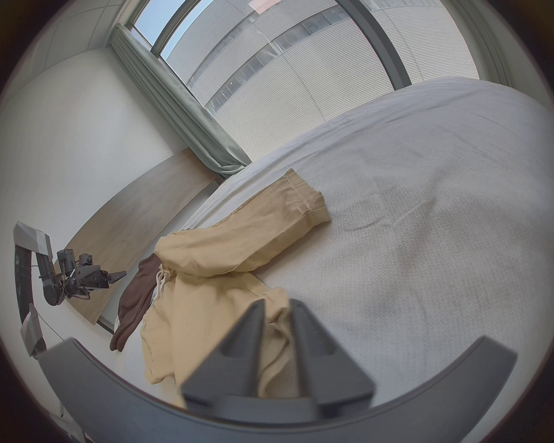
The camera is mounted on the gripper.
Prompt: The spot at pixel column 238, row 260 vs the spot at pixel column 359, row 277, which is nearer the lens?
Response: The spot at pixel column 359, row 277

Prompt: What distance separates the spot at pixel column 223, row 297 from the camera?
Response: 140 millimeters

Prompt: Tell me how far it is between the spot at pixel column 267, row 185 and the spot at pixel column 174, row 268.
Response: 276 millimeters

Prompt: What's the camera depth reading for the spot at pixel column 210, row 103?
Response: 1022 millimeters

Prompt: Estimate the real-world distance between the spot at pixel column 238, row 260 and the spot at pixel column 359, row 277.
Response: 119 millimeters

